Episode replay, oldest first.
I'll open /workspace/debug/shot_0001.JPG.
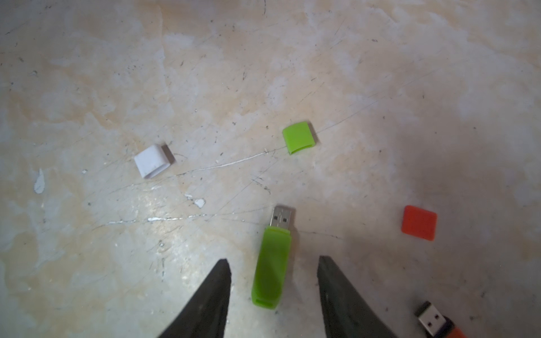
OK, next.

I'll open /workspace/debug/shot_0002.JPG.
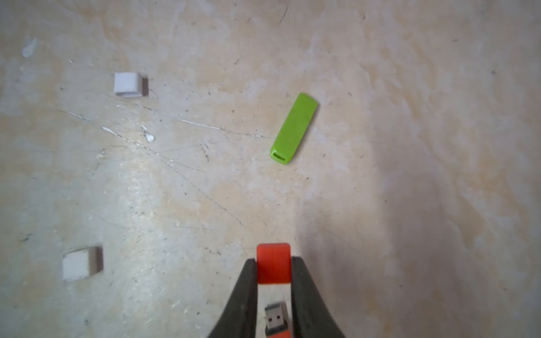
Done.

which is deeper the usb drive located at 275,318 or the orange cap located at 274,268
The usb drive.
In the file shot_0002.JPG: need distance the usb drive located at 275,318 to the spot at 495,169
9 inches.
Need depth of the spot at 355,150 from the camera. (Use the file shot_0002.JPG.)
7 inches.
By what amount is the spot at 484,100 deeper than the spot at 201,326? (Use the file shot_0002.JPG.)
2 inches.
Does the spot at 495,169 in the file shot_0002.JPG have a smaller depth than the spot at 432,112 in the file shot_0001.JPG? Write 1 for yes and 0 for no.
0
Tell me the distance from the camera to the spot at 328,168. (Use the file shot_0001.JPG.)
5 inches.
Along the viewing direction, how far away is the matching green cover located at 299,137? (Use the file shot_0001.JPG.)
5 inches.
